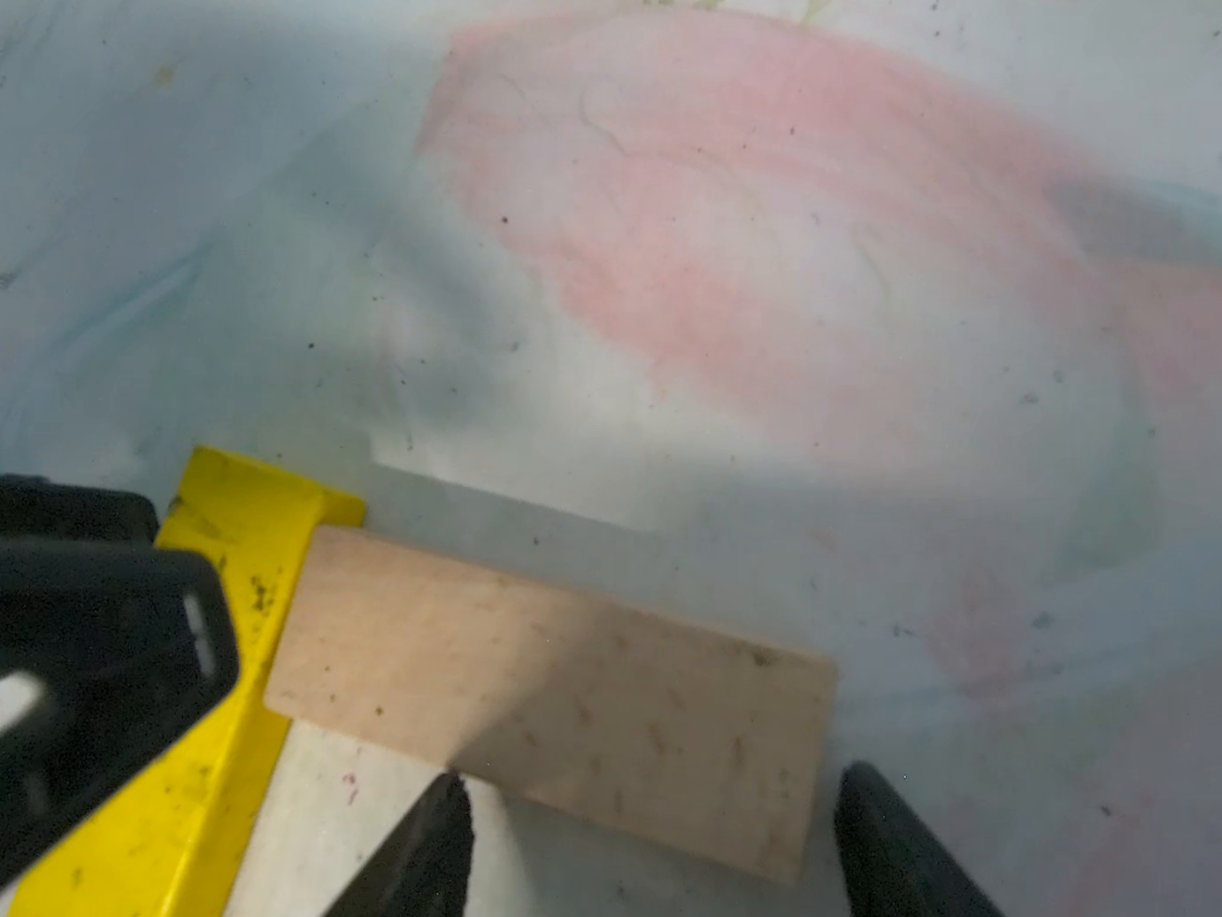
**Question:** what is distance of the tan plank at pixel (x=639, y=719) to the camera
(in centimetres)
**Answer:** 9.1 cm

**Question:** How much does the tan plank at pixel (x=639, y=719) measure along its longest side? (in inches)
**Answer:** 3.5 in

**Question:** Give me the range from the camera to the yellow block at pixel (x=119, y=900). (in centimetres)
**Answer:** 9.8 cm

